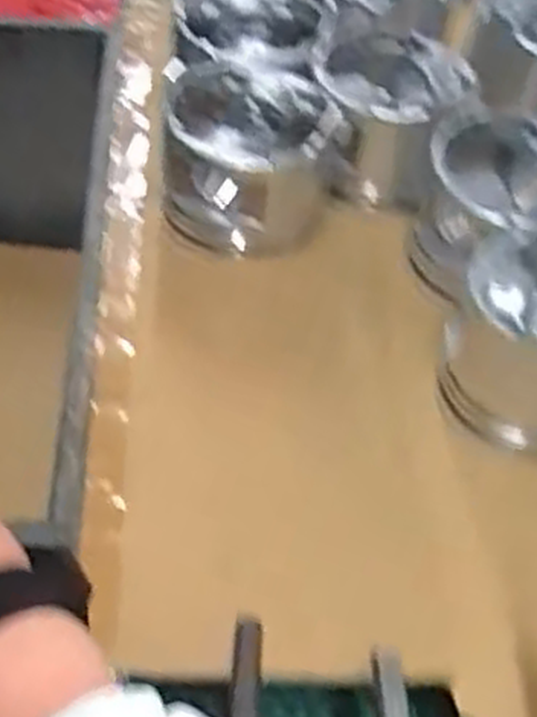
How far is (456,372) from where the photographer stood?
0.54m

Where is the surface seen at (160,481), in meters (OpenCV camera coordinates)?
(-0.061, 0.070, 0.557)

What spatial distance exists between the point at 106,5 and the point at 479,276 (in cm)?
150.3

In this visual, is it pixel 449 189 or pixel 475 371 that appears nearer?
pixel 475 371

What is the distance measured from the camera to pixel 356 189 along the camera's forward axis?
0.68m

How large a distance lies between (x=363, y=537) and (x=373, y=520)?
0.55 inches

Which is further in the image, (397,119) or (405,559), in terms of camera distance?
(397,119)

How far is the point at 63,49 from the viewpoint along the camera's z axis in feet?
3.94

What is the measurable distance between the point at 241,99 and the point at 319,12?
106 millimetres

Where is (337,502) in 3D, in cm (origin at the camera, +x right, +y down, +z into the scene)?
(3.8, 8.0, 55.0)

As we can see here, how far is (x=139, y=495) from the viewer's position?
544 millimetres

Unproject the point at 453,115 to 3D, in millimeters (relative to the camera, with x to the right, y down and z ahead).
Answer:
(112, -148, 630)

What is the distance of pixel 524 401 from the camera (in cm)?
52.2

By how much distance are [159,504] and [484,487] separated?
0.575 ft

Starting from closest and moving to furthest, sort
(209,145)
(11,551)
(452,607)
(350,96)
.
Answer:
(11,551) < (452,607) < (209,145) < (350,96)

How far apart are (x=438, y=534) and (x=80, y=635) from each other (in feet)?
0.82

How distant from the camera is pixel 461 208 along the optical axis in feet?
1.96

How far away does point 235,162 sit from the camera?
23.02 inches

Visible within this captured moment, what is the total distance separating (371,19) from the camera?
0.72 m

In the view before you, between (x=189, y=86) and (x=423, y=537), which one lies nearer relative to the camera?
(x=423, y=537)

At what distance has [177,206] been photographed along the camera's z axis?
62.6 cm

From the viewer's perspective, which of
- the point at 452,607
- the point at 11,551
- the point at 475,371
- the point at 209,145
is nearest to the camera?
the point at 11,551

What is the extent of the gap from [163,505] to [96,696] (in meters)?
0.25
